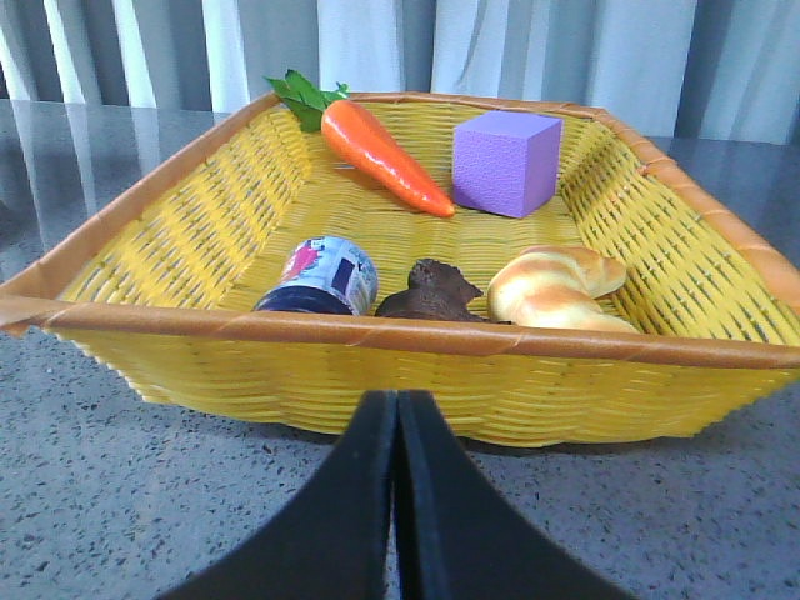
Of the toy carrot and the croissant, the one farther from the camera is the toy carrot.
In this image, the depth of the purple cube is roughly 43 cm.
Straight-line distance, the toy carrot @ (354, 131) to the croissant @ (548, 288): 24 cm.
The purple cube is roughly 8 cm across.
